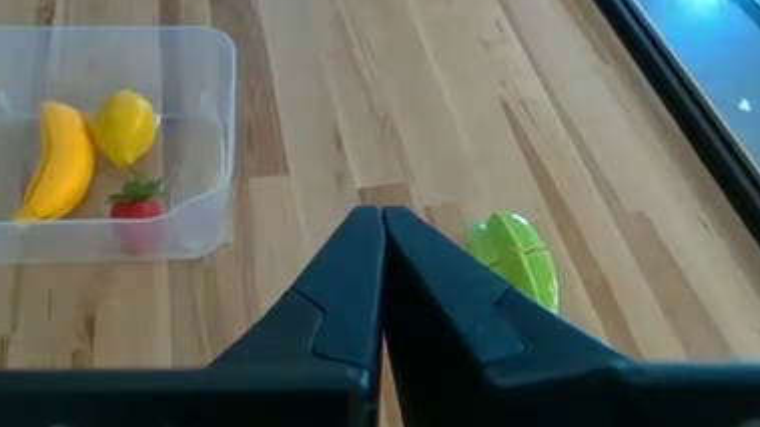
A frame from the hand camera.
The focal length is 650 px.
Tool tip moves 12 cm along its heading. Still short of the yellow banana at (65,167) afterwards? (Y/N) Y
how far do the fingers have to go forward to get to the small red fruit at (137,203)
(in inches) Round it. 11 in
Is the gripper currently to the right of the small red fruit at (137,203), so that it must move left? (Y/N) Y
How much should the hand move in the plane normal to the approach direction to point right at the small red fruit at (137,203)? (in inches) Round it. left by 5 in, then down by 6 in
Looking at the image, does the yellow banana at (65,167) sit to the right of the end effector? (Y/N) N
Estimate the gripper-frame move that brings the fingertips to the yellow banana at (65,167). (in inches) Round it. left by 7 in, then down by 5 in, then forward by 11 in
